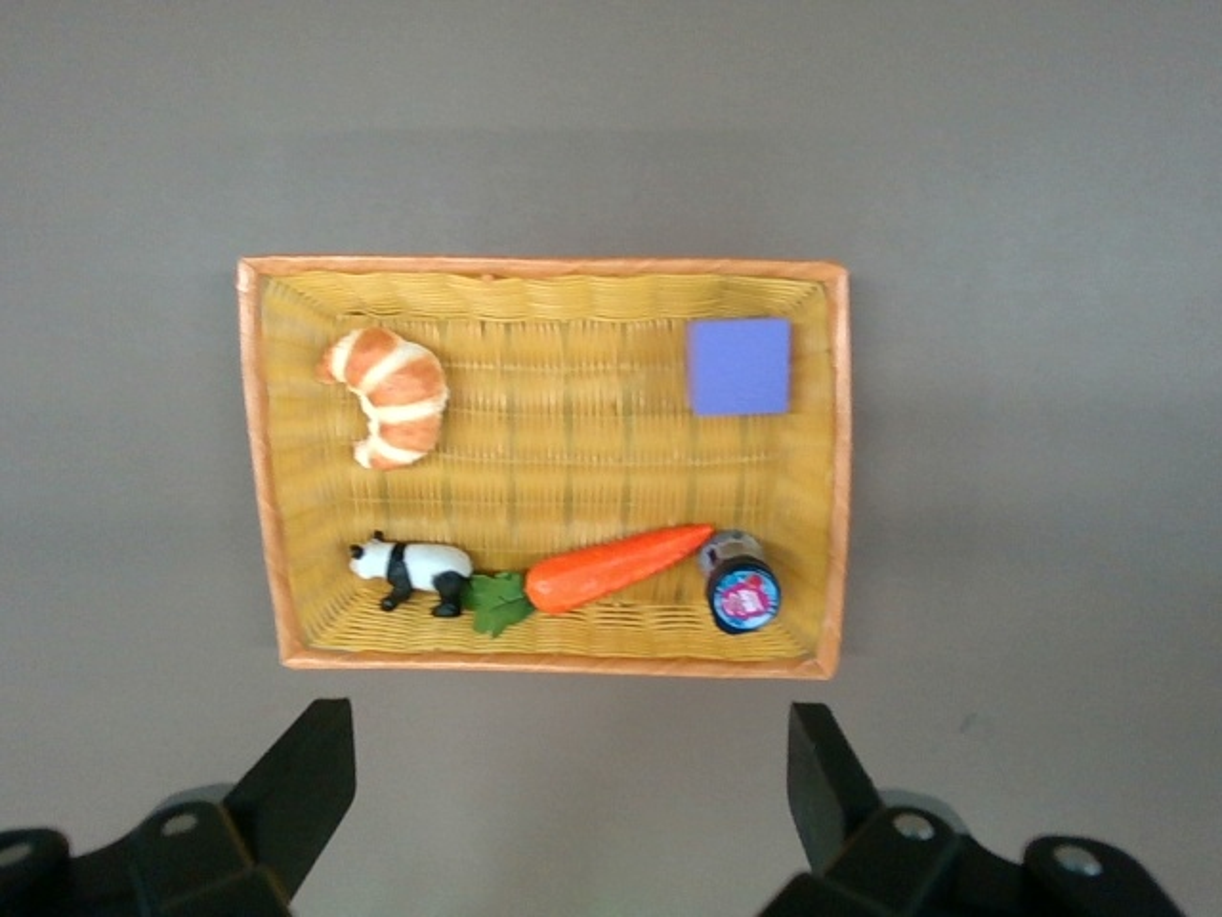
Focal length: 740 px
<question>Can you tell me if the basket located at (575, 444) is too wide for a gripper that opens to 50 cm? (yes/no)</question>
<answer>no</answer>
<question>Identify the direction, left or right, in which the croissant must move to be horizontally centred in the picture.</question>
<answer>right</answer>
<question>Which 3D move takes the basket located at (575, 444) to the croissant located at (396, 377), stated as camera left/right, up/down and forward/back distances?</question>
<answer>left by 11.8 cm; up by 4.3 cm; back by 5.4 cm</answer>
